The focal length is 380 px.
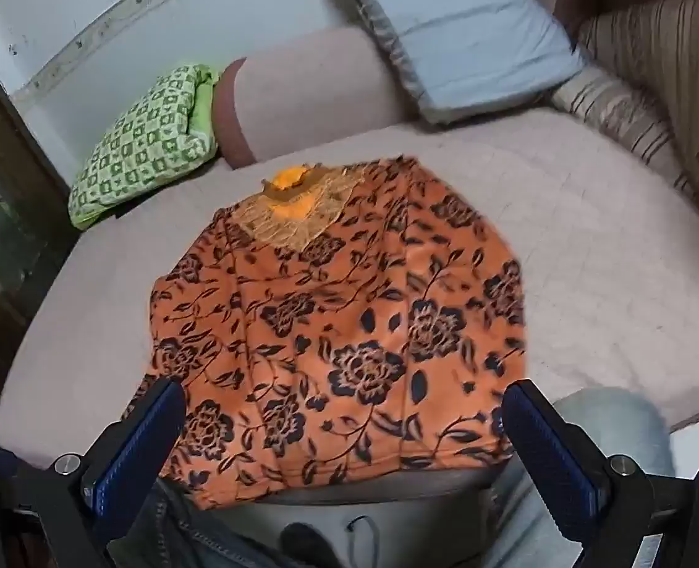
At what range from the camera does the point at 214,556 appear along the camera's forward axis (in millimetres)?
357

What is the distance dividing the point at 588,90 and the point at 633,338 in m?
0.518

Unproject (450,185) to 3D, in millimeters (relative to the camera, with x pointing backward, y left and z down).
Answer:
(-581, -162, -156)

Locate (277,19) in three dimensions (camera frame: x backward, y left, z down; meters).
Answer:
(-0.890, 0.199, -0.757)

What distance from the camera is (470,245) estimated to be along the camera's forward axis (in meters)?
0.453

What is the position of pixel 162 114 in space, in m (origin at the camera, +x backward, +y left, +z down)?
(-0.824, 0.478, -0.435)

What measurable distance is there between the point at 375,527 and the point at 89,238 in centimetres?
104.4

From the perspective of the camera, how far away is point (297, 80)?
0.789 metres

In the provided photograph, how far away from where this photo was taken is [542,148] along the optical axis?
0.567 meters

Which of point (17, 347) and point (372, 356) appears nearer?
point (372, 356)

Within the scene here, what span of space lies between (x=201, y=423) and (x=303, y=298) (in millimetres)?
198

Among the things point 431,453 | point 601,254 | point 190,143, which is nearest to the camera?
point 431,453

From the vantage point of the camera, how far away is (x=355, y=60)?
2.466 ft

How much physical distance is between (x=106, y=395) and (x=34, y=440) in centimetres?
22.7

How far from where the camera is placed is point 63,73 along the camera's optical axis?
92.7 cm

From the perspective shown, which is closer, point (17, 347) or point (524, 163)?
point (524, 163)

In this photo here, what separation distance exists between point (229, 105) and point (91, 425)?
769 millimetres

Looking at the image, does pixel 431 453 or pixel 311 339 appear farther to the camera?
pixel 311 339

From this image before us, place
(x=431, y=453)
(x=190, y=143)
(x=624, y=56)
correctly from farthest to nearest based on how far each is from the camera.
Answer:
(x=190, y=143), (x=624, y=56), (x=431, y=453)

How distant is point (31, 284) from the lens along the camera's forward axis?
3.353 ft

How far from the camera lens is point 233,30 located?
0.906 m

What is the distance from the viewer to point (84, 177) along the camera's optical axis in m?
0.871

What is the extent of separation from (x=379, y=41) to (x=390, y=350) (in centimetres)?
65.1
